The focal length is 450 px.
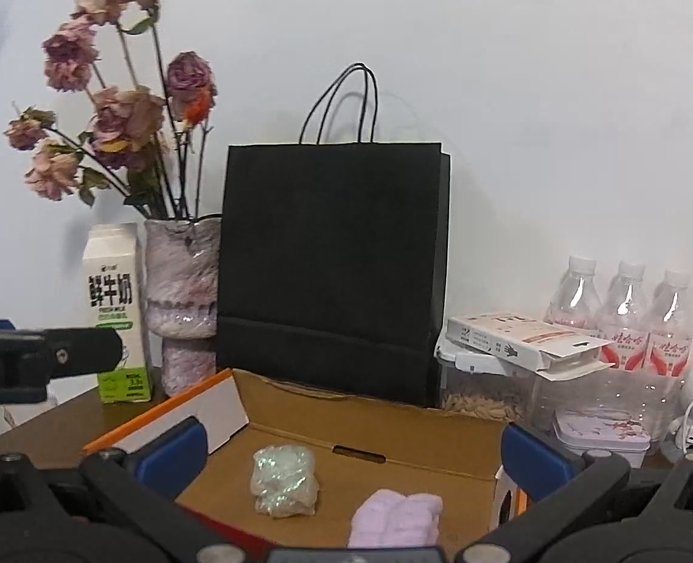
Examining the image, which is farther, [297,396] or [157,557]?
[297,396]

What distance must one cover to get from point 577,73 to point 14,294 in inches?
45.48

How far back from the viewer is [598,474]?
0.072m

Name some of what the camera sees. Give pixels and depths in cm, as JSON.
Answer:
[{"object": "folded lilac cloth", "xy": [396, 518], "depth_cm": 29.0}, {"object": "iridescent crumpled wrap", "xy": [285, 481], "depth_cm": 33.3}, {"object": "tin", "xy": [598, 433], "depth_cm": 38.3}, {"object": "open cardboard box", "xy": [416, 426], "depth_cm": 43.0}, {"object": "white carton", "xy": [525, 344], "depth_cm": 38.4}]

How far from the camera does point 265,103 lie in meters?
0.586

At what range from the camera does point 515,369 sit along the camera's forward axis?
40.9 centimetres

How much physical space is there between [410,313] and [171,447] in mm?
355

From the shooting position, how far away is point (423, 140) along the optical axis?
52.8cm

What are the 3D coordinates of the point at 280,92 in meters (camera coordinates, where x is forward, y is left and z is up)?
(0.577, 0.091, 0.259)

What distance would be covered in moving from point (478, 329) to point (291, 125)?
35.7 centimetres

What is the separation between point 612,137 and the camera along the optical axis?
449 mm

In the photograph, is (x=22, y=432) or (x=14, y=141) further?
(x=14, y=141)

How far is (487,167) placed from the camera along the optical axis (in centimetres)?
50.7

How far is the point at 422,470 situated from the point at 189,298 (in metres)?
0.331

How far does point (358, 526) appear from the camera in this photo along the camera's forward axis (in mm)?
291

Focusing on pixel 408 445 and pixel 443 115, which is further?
pixel 443 115

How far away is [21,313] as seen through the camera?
0.850 metres

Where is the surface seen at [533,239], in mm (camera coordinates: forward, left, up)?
(501, -220, 52)
